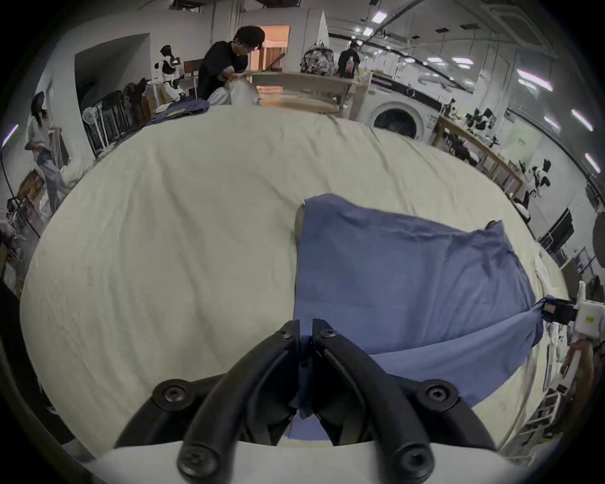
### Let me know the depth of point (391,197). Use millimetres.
315

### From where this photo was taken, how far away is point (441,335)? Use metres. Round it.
0.15

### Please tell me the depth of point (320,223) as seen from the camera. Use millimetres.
231

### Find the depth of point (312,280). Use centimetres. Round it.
20

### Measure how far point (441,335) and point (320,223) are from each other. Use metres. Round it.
0.21

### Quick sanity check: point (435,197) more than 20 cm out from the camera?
Yes.

